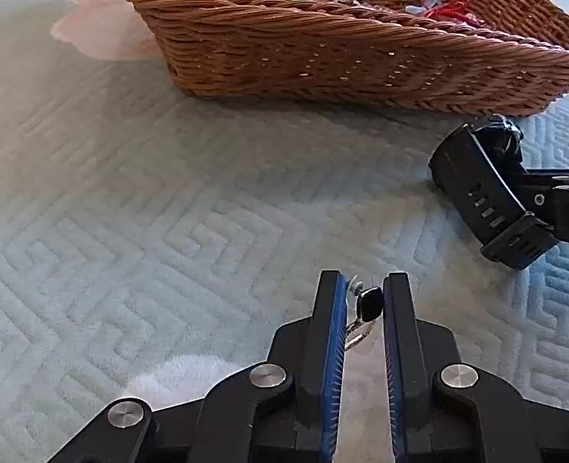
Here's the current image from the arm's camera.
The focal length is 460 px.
Who is nearer to the camera, the spot at x=416, y=33 or the spot at x=464, y=408?
spot at x=464, y=408

How far away does the spot at x=257, y=355 sit from the point where this was shot (cm)? Roughly is fine.
15

Of the spot at x=94, y=177 and the spot at x=529, y=108, which lies nearer to the camera?
spot at x=94, y=177

Could you check if the spot at x=526, y=271 is closer to the camera than 29cm? (yes/no)
yes

What depth does the camera see the spot at x=259, y=12 at (cm)? Roughly is fine.
16

